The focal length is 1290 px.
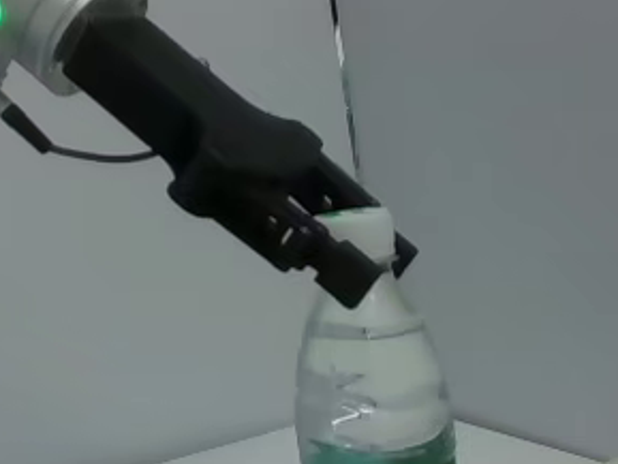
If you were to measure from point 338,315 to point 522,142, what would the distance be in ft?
1.112

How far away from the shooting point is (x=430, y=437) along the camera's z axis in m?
0.484

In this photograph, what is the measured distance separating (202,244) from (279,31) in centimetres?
16.7

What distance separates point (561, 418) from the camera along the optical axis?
815 mm

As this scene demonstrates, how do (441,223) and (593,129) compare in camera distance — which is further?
(441,223)

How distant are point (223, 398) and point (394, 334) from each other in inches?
19.17

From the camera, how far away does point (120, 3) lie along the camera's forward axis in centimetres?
51.3

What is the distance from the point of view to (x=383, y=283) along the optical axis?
19.38 inches

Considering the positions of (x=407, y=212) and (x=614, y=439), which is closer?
(x=614, y=439)

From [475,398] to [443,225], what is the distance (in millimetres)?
124

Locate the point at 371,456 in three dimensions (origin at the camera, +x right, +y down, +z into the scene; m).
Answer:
(0.023, 0.084, 0.478)

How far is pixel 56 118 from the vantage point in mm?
886

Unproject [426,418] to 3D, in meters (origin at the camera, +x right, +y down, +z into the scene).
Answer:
(0.044, 0.070, 0.483)

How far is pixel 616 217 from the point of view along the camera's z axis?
72.8 cm

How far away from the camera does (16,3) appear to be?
0.507m

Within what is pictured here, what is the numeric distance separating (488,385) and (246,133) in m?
0.443

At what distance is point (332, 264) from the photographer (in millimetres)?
479

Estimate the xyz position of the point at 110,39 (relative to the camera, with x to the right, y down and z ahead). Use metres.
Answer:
(-0.077, -0.074, 0.501)

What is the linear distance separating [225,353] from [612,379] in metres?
0.306

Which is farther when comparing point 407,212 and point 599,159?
point 407,212

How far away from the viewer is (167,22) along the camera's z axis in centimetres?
91.8
